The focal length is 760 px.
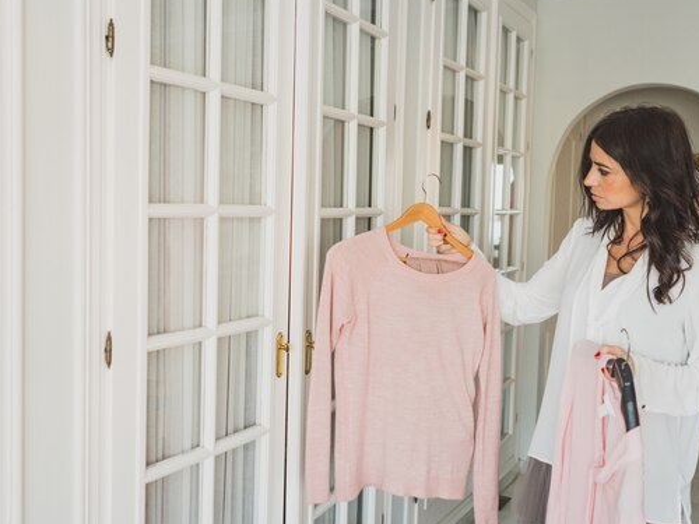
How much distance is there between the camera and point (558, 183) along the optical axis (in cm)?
503

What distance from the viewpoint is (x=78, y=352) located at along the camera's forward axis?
1.57 metres

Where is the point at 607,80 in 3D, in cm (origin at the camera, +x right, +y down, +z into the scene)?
(141, -100, 424)

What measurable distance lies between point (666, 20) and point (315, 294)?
2.81 metres

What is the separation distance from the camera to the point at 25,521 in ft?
4.91

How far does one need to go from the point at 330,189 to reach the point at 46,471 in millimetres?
1286

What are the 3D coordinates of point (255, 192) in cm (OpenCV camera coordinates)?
(-26, -19, 211)

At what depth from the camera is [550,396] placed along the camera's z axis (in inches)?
86.5

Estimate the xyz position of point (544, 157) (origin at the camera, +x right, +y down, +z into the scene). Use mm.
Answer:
(1121, -604, 4440)

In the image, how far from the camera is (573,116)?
14.3 feet

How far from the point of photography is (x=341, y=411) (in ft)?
7.45

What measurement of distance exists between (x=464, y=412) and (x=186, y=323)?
0.88 metres

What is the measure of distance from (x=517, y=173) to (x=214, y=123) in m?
2.72

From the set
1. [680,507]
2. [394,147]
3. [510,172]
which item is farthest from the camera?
[510,172]

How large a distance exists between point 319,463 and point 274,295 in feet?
1.68

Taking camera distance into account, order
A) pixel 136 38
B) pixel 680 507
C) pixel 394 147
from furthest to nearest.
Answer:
pixel 394 147 > pixel 680 507 > pixel 136 38

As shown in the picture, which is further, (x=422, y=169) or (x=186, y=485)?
(x=422, y=169)

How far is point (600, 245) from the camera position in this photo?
7.20ft

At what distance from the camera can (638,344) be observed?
2020mm

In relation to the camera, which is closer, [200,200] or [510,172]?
[200,200]

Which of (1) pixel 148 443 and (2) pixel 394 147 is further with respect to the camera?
(2) pixel 394 147

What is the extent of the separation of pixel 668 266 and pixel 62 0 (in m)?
1.55

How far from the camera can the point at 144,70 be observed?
1.67 meters
